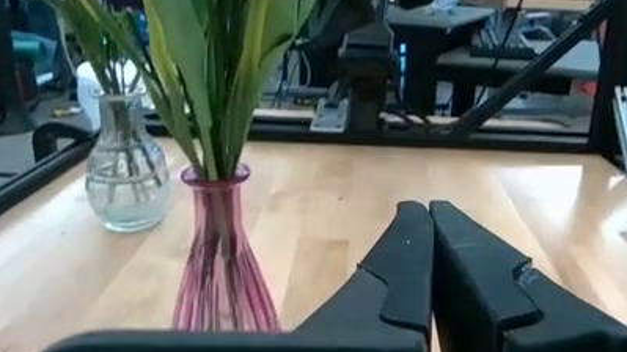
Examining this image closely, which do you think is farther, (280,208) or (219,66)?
(280,208)

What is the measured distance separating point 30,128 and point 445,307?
405.8 cm

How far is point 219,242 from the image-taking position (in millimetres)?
277

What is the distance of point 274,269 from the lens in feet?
1.462

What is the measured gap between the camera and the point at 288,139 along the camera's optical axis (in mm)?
768

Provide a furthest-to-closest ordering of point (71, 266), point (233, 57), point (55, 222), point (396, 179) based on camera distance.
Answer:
point (396, 179) → point (55, 222) → point (71, 266) → point (233, 57)

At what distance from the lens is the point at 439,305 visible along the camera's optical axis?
0.089 meters

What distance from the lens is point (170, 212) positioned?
0.543m

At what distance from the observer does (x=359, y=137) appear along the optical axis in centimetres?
74.6

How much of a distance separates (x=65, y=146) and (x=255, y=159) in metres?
0.252

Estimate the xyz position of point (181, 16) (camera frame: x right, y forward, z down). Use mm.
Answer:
(-48, 192, -59)

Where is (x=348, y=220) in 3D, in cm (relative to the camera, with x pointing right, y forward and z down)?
(3.7, 52.8, 4.5)

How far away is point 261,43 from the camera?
21.6cm

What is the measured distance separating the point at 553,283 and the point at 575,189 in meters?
0.599

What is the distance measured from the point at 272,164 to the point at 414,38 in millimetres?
604

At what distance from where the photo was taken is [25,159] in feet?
10.245

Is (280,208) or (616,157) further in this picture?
(616,157)

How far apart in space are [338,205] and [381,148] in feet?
0.656

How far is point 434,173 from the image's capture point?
2.118ft

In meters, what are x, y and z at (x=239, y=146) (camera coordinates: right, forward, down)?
(-0.035, 0.253, -0.014)

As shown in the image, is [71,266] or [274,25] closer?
[274,25]

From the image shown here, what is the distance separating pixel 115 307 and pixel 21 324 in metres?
0.059

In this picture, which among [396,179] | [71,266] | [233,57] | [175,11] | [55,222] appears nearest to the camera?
[175,11]
